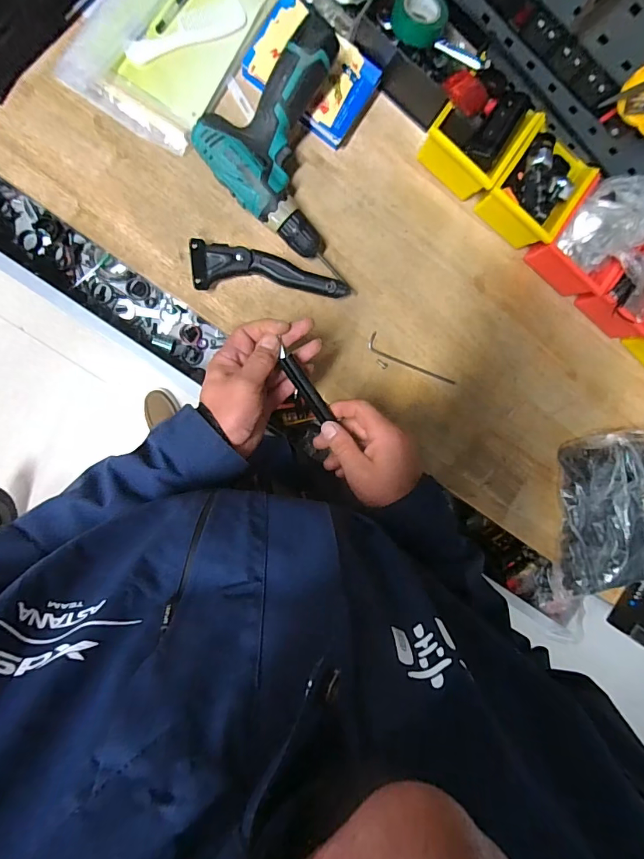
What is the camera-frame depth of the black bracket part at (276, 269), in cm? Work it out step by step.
Opposite edges: (192, 277), (350, 287)
Real span across the view ≈ 20.3 cm
Span in pixels = √((350 − 192)² + (287 − 277)²) = 158 px
Focal length ≈ 430 px
Depth = focal length × real span / span in pixels = 430 × 20.3 / 158 = 55.2 cm
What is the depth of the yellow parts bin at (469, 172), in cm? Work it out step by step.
Opposite edges: (533, 110), (458, 200)
Real span across the view ≈ 15.1 cm
Span in pixels = √((533 − 458)² + (200 − 110)²) = 117 px
Depth = focal length × real span / span in pixels = 430 × 15.1 / 117 = 55.5 cm
